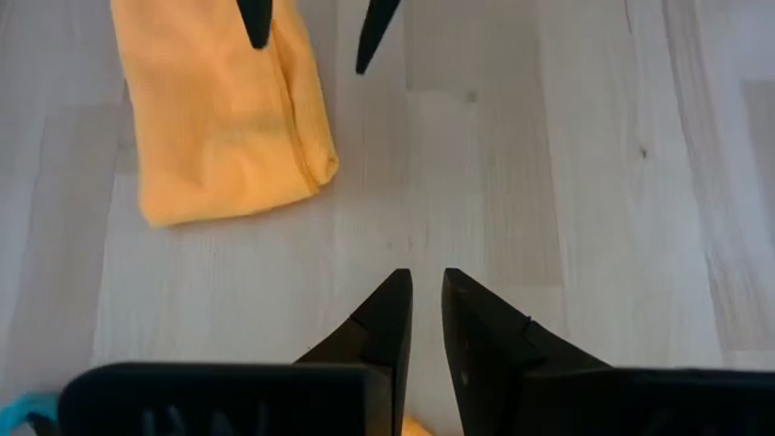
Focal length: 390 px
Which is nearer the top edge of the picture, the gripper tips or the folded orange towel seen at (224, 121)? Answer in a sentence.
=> The folded orange towel seen at (224, 121) is nearer the top of the picture than the gripper tips.
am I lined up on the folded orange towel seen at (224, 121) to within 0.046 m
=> No
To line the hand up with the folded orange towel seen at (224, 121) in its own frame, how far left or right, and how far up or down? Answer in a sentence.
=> Shift 0.110 m to the left and 0.032 m up.
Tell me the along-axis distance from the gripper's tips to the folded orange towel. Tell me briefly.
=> 0.142 m in the pointing direction.
